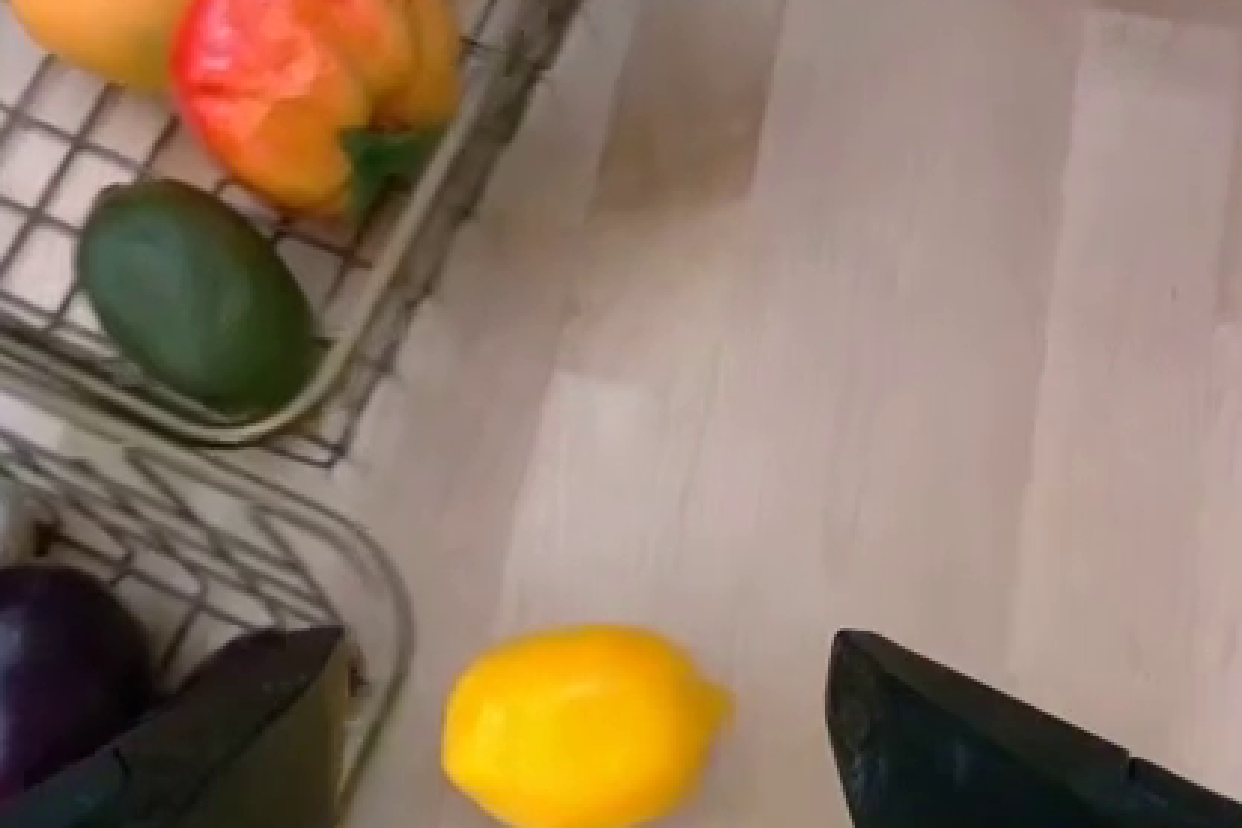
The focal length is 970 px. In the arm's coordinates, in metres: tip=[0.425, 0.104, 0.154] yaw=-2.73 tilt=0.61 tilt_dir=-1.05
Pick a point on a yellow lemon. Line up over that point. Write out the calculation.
Yellow lemon: pixel (582, 704)
Spot straight below the gripper: (596, 715)
Gap right in the picture ~ -0.003 m
Gap up in the picture ~ 0.003 m
Picture right, in the arm's axes = (cos(yaw), sin(yaw)) = (cos(-2.73), sin(-2.73)) = (-0.916, -0.400)
Picture up, in the arm's axes = (-sin(yaw), cos(yaw)) = (0.400, -0.916)
Move = gap right * picture right + gap up * picture up = -0.003 * (-0.916, -0.400) + 0.003 * (0.400, -0.916) = (0.004, -0.002) m
Target = tip + move = (0.425, 0.104) + (0.004, -0.002) = (0.429, 0.102) m
Length of the move = sqrt(0.004**2 + (-0.002)**2) = 0.004 m
Lined up already (within 0.02 m)? 0.004 < 0.02, so yes
